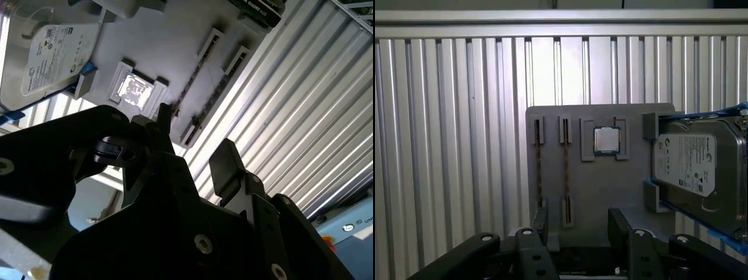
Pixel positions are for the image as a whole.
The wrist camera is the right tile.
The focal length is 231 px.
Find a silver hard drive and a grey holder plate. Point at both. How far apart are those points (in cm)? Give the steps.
Silver hard drive: pixel (693, 166), depth ≈ 22.8 cm
Grey holder plate: pixel (599, 192), depth ≈ 31.6 cm
Gap in the image plane ≈ 9.1 cm
Depth gap = 31.6 - 22.8 = 8.8 cm
Distance = sqrt(gap in the image plane^2 + depth gap^2) = sqrt(9.1^2 + 8.8^2) = 12.7 cm
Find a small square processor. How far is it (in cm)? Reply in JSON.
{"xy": [607, 141], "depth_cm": 30.1}
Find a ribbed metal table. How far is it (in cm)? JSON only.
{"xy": [451, 146], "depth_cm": 31.1}
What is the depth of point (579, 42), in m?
0.312
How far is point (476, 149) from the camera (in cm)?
31.4
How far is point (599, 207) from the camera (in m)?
0.317
